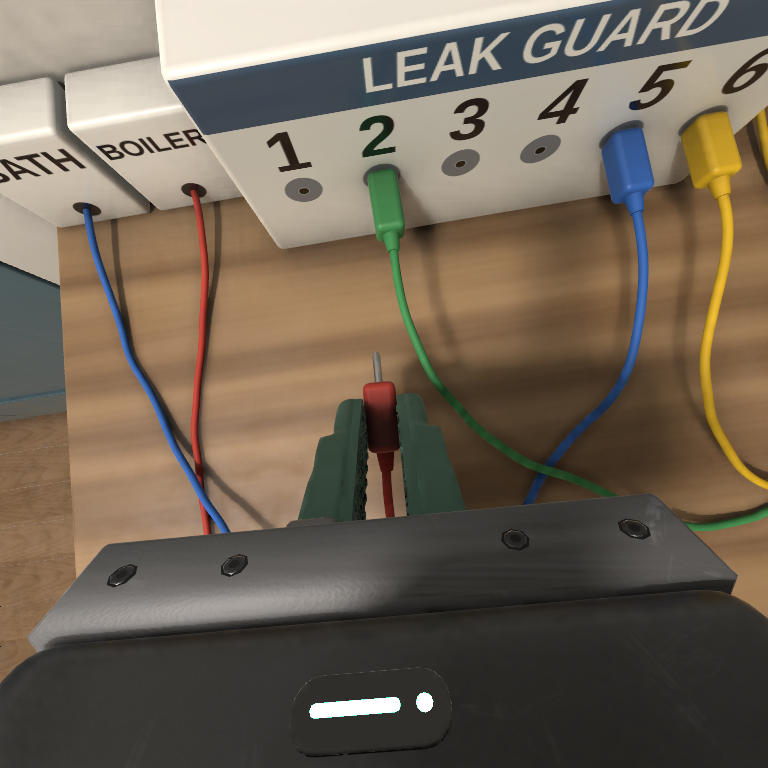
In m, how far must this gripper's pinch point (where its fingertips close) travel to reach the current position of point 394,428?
0.010

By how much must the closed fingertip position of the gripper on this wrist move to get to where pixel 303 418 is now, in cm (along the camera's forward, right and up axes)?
(6.2, -4.7, -0.7)

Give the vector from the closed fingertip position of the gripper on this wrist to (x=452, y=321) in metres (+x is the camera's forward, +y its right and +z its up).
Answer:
(0.064, 0.042, 0.052)

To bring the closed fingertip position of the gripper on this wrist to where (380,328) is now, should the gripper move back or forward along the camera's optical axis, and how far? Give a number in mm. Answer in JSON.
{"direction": "forward", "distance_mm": 66}

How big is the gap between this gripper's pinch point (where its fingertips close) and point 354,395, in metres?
0.065

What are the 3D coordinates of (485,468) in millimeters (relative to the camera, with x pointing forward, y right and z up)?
(217, 59, -49)

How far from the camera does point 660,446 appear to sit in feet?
0.703

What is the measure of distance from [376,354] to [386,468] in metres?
0.049

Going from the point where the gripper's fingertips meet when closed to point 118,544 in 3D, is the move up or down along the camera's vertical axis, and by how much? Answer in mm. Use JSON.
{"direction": "down", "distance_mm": 18}

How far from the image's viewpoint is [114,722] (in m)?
0.047

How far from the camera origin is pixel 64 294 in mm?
241

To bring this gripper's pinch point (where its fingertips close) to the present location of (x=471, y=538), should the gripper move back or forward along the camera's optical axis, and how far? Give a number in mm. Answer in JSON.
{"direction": "back", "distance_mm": 95}

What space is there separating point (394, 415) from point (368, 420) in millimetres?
11

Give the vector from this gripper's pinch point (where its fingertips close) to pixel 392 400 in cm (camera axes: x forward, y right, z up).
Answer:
(-0.5, 0.4, 0.7)

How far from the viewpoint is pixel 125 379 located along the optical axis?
233 millimetres

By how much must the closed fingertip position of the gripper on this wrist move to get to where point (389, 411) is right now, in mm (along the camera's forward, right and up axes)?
(-6, 3, 3)

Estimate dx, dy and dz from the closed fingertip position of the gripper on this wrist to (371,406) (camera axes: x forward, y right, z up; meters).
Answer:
(-0.006, -0.004, 0.005)

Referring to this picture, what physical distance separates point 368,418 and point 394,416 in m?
0.011

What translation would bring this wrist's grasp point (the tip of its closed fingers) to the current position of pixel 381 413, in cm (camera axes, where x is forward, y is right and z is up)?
(-0.6, 0.0, 0.2)

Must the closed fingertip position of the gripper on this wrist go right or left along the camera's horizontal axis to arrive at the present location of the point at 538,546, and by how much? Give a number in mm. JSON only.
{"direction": "right", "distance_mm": 27}
